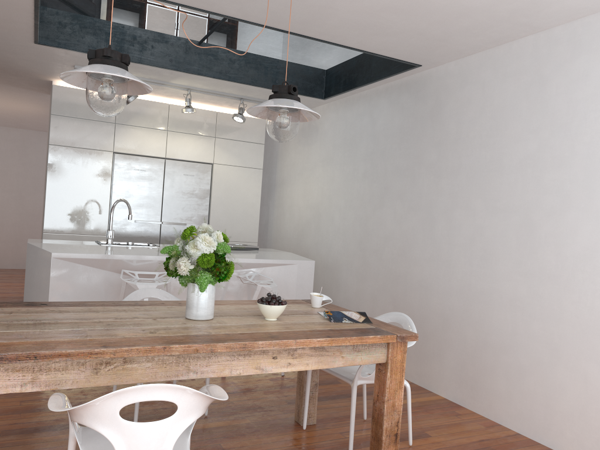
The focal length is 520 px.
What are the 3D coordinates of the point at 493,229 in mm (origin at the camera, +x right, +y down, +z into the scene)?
(1299, 30, 3496)

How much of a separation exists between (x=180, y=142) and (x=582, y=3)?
429 cm

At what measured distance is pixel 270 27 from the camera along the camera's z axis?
137 inches

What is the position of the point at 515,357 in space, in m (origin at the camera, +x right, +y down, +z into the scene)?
(1.36, 0.84, 3.28)

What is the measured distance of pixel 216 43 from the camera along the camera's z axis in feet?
15.8

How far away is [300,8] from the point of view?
124 inches

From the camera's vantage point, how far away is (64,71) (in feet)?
16.5

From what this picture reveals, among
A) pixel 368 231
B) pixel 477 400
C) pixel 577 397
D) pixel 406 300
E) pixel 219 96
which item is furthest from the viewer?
pixel 219 96

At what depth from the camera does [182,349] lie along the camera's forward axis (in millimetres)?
1911

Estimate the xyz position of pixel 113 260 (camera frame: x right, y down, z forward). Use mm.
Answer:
(-1390, 264, 3870)

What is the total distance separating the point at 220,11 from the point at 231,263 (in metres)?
1.76

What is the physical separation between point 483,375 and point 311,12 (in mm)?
2618

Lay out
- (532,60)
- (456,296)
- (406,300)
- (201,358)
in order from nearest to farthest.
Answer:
(201,358)
(532,60)
(456,296)
(406,300)

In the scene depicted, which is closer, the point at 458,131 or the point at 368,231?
the point at 458,131

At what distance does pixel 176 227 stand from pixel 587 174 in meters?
4.34

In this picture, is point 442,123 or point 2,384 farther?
point 442,123

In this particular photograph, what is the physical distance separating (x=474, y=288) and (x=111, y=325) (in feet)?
8.11

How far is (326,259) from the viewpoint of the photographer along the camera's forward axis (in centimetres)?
544

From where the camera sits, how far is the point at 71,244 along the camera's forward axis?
13.8 feet

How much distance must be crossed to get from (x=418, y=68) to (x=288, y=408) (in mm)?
2773

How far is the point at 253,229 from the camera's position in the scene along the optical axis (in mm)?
6427

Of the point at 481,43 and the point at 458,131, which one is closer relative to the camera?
the point at 481,43

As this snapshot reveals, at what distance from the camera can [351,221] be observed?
5049 millimetres
